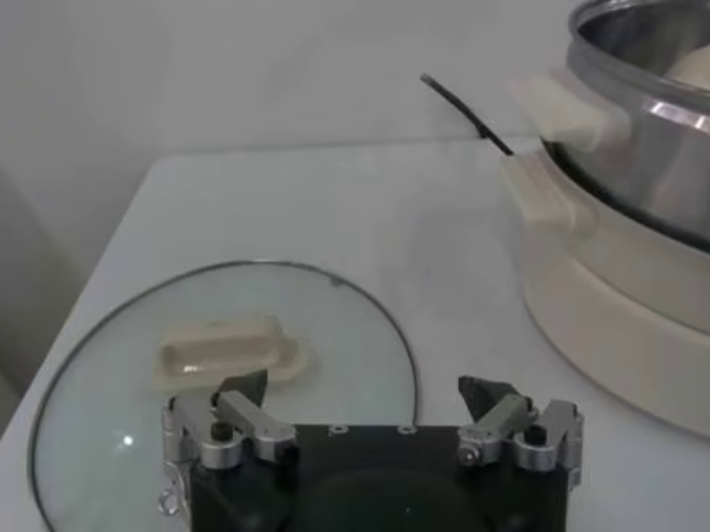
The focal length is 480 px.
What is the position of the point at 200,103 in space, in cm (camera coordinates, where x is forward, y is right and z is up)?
(59.8, -19.7, 20.6)

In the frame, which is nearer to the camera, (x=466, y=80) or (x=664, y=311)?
(x=664, y=311)

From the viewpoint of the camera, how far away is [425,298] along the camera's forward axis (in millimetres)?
439

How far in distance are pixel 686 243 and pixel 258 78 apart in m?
0.493

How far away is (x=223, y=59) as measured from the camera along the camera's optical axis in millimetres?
568

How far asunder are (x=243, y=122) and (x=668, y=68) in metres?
0.461

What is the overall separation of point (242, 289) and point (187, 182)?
0.221m

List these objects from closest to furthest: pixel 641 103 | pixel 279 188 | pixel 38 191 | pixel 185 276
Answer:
1. pixel 641 103
2. pixel 185 276
3. pixel 279 188
4. pixel 38 191

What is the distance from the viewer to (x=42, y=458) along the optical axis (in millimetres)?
315

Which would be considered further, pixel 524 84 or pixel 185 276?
pixel 185 276

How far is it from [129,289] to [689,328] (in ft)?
1.460

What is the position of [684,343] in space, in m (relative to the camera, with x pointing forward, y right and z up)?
(0.297, 0.203, -0.048)

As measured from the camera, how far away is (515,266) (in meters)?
0.471

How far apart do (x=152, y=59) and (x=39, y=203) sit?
0.913 ft

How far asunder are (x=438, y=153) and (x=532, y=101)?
13.59 inches

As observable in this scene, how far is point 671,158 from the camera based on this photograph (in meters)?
0.258

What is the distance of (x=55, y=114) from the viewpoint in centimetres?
58.6

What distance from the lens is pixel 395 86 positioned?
611mm

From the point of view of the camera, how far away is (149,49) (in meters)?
0.551

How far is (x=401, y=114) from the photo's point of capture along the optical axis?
0.636 metres

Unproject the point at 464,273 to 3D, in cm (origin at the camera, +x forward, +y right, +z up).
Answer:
(46.4, 10.6, -0.8)

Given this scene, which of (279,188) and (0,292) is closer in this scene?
(279,188)

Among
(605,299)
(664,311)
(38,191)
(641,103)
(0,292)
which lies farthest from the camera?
(0,292)
